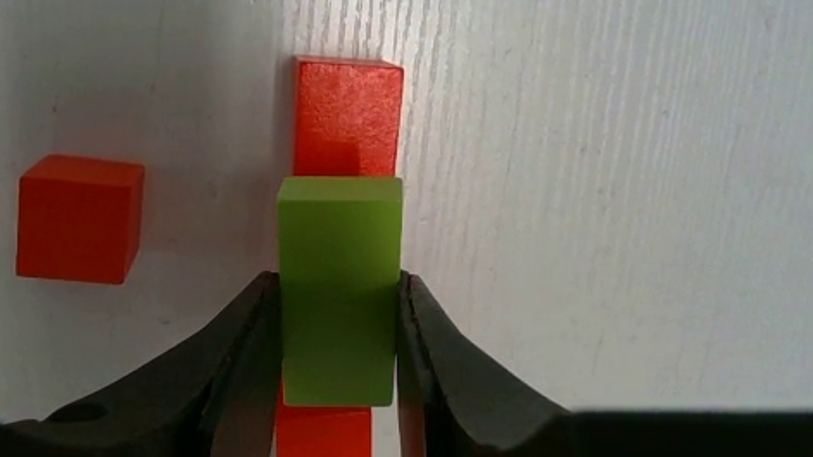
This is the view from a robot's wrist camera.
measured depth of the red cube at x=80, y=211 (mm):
158
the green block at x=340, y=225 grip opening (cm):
2.3
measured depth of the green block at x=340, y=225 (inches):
5.3
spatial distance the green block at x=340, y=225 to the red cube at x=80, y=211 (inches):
2.6
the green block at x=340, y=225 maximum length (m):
0.050
